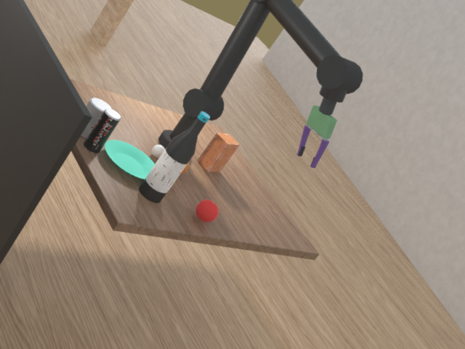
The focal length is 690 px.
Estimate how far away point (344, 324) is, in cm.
361.4
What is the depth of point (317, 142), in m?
6.165
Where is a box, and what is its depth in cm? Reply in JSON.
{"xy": [218, 152], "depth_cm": 239.6}
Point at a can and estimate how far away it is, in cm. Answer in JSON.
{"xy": [102, 131], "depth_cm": 198.4}
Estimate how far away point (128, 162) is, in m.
2.104
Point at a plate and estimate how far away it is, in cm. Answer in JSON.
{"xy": [129, 158], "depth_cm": 212.7}
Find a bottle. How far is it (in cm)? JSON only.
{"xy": [172, 161], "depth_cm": 194.3}
